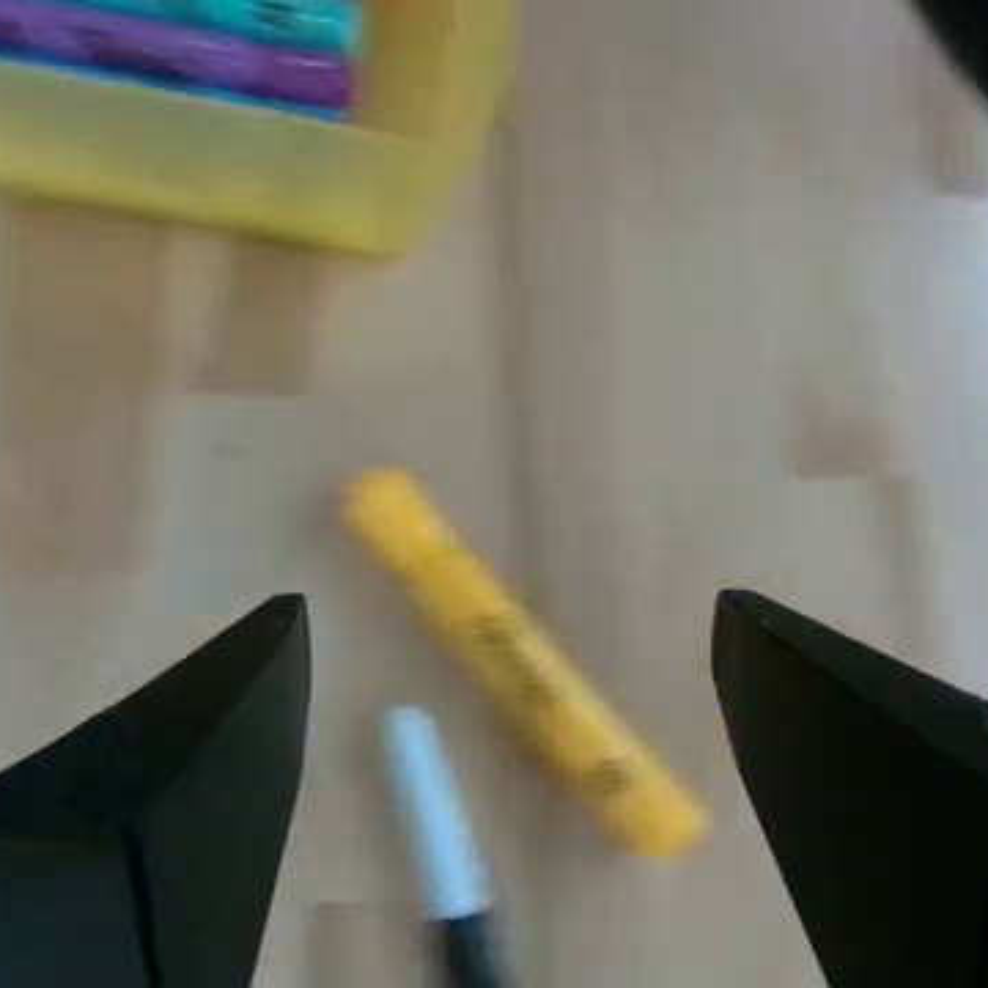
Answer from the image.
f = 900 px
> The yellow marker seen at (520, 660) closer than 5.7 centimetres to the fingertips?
no
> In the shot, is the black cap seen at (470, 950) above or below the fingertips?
below
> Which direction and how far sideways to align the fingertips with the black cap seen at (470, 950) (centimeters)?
left 0.5
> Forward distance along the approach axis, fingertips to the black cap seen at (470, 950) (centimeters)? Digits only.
5.9
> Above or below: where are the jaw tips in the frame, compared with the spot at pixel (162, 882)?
above
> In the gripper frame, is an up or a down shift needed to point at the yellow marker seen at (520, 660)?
down
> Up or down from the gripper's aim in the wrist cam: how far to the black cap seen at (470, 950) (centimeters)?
down 11.6
